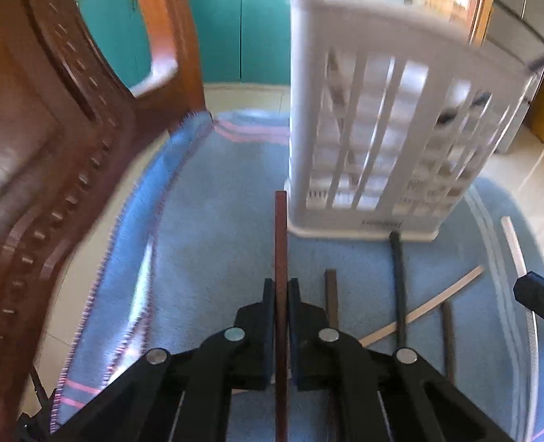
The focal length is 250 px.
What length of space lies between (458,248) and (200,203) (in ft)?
0.687

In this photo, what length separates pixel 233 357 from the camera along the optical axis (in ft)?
0.236

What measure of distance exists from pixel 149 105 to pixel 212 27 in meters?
1.195

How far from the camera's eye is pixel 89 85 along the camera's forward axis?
0.144 m

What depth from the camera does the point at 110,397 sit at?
47 millimetres

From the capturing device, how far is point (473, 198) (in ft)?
0.660

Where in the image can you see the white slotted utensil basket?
(393, 137)

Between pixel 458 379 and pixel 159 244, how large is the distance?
0.706 ft

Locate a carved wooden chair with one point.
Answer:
(37, 166)

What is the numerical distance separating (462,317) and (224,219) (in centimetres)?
18.4

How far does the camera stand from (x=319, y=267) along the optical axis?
6.28 inches

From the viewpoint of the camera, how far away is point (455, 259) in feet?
0.522

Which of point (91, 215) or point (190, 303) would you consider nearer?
point (190, 303)

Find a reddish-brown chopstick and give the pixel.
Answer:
[280, 243]

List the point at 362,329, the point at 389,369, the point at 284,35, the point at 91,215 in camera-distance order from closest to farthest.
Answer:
the point at 389,369 → the point at 362,329 → the point at 91,215 → the point at 284,35

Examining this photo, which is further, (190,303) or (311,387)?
(190,303)

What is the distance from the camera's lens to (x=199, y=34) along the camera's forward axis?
40.76 inches

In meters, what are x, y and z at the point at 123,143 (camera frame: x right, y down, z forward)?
(-0.138, -0.072, 0.199)

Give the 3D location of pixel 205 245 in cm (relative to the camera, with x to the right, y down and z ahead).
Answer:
(-4.3, 1.6, 16.0)

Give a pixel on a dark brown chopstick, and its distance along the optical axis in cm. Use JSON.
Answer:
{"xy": [331, 296], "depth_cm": 14.4}

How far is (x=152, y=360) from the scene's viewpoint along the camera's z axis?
65mm
